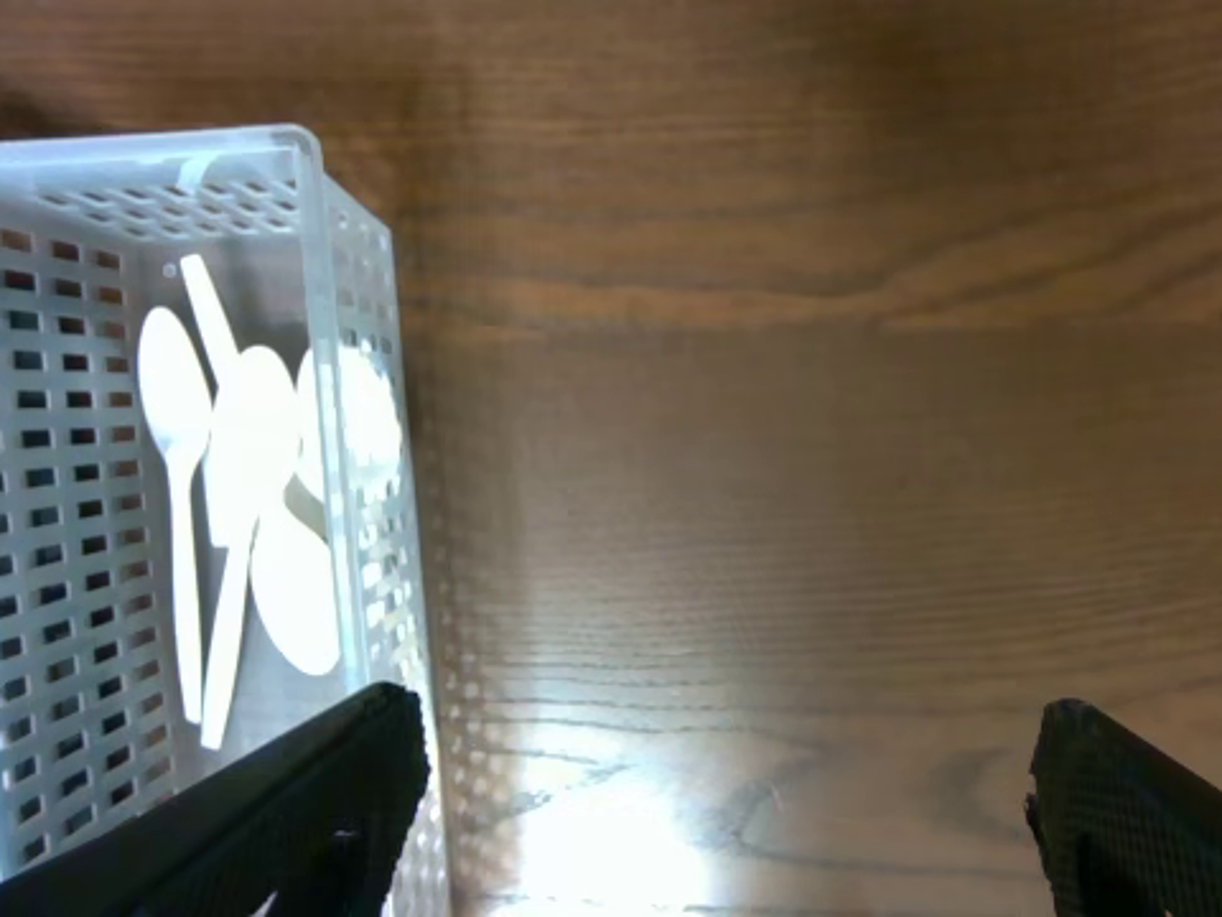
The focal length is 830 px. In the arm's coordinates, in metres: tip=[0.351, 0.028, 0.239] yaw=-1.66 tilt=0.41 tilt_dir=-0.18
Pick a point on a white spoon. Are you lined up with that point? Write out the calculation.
White spoon: at (166, 360)
Spot straight below the gripper: (703, 528)
Gap right in the picture: about -0.209 m
Gap up in the picture: about 0.067 m
Picture right, in the arm's axes = (cos(yaw), sin(yaw)) = (cos(-1.66), sin(-1.66)) = (-0.089, -0.996)
Picture up, in the arm's axes = (-sin(yaw), cos(yaw)) = (0.996, -0.089)
Move = gap right * picture right + gap up * picture up = -0.209 * (-0.089, -0.996) + 0.067 * (0.996, -0.089) = (0.085, 0.202) m
Goal = tip + move = (0.351, 0.028) + (0.085, 0.202) = (0.436, 0.230) m
Distance to move = sqrt(0.085^2 + 0.202^2) = 0.219 m
Lined up (within 0.02 m)? 0.219 >= 0.02, so no
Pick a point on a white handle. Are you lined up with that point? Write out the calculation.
White handle: at (184, 564)
Spot straight below the gripper: (703, 528)
Gap right in the picture: about -0.210 m
Gap up in the picture: about -0.015 m
Picture right, in the arm's axes = (cos(yaw), sin(yaw)) = (cos(-1.66), sin(-1.66)) = (-0.089, -0.996)
Picture up, in the arm's axes = (-sin(yaw), cos(yaw)) = (0.996, -0.089)
Move = gap right * picture right + gap up * picture up = -0.210 * (-0.089, -0.996) + (-0.015) * (0.996, -0.089) = (0.004, 0.210) m
Goal = tip + move = (0.351, 0.028) + (0.004, 0.210) = (0.355, 0.238) m
Distance to move = sqrt(0.004^2 + 0.210^2) = 0.210 m
Lined up (within 0.02 m)? 0.210 >= 0.02, so no
